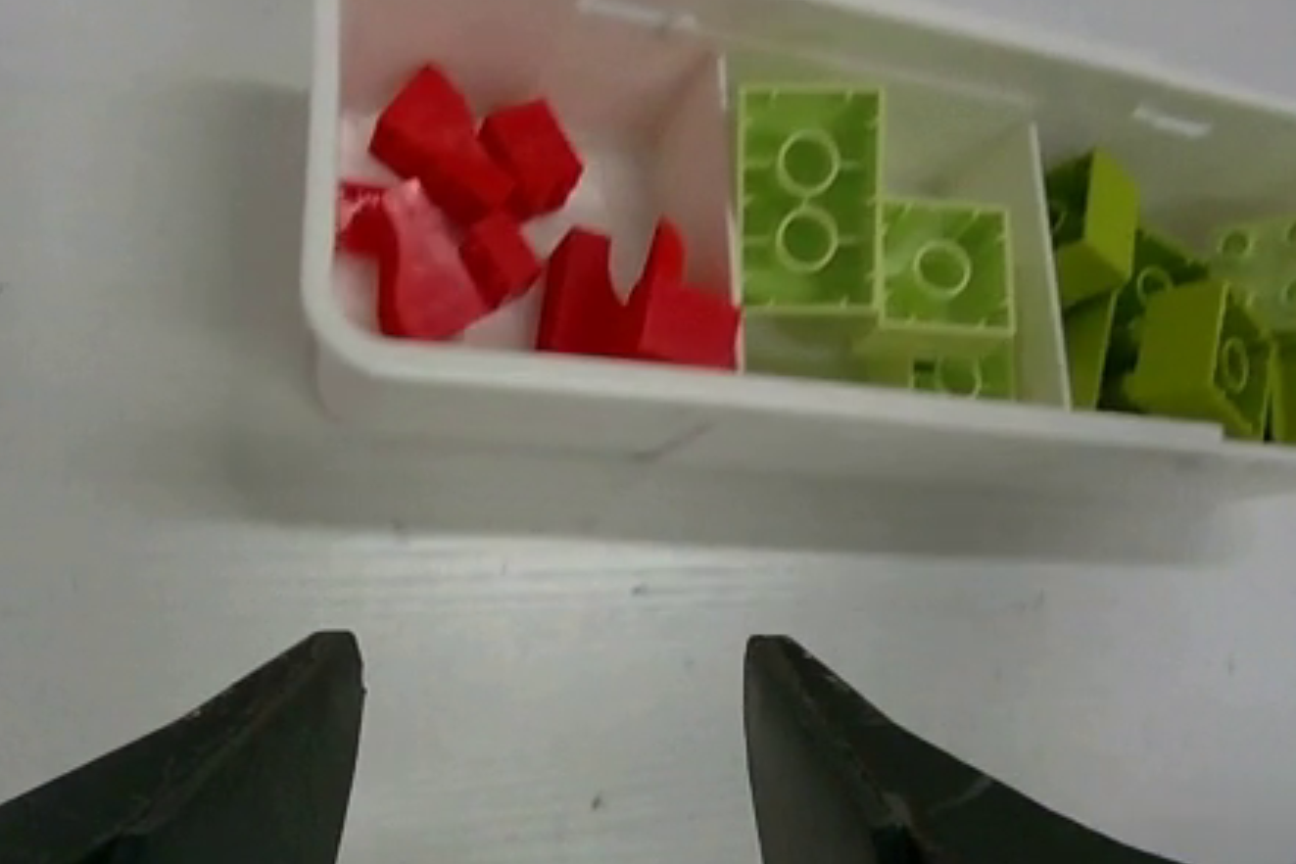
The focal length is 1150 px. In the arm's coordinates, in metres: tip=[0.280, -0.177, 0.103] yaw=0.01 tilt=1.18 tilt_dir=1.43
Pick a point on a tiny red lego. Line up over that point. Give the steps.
Tiny red lego: pixel (524, 136)
Going straight down, the gripper lands at: (417, 730)
Offset right in the image ≈ 0.014 m
Offset up in the image ≈ 0.129 m
Image right, in the arm's axes = (cos(yaw), sin(yaw)) = (cos(0.01), sin(0.01)) = (1.000, 0.010)
Image up, in the arm's axes = (-sin(yaw), cos(yaw)) = (-0.010, 1.000)
Move = offset right · image right + offset up · image up = 0.014 · (1.000, 0.010) + 0.129 · (-0.010, 1.000) = (0.013, 0.129) m
Goal = tip + move = (0.280, -0.177) + (0.013, 0.129) = (0.293, -0.048) m
Length of the move = √(0.013² + 0.129²) = 0.130 m
Already lined up (within 0.02 m)? 0.130 ≥ 0.02, so no
